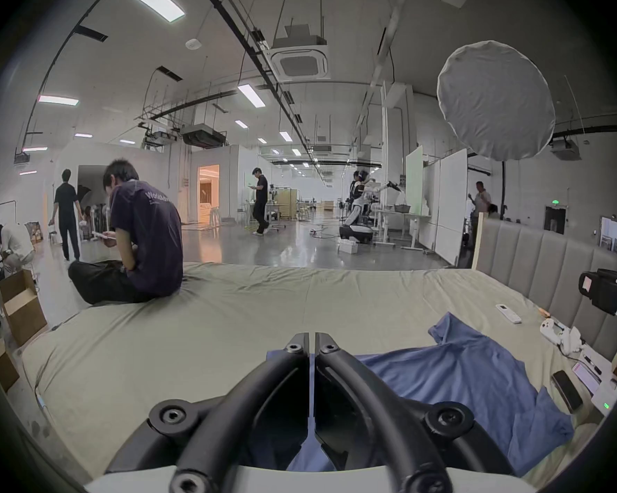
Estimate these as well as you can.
Can you tell me whether point 250,268 or point 232,344 is closer to the camera? Tell me briefly.

Going with point 232,344.

Can you tell me whether point 305,270 or point 407,145 is closer to the camera? Tell me briefly.

Going with point 305,270.

How much distance separates the camera from point 346,85, in metres? Answer in a sentence.

It's 4.98 meters away.

Estimate the camera's range to point 429,121. Report lengths in metres. Tell me briefly.

Maybe 5.11 meters.

Estimate, in the real 3D scene, the distance from point 250,268 to point 402,172. Report lengths in metres. Tell me briefly.

Straight line: 5.87 meters.

How far from the camera would you say point 402,172 is, in metres? Tell me briefly.

Roughly 5.36 meters.

what is distance between point 305,270 and point 407,145
Report lengths in metres. Tell me briefly.

Roughly 6.15 meters in a straight line.

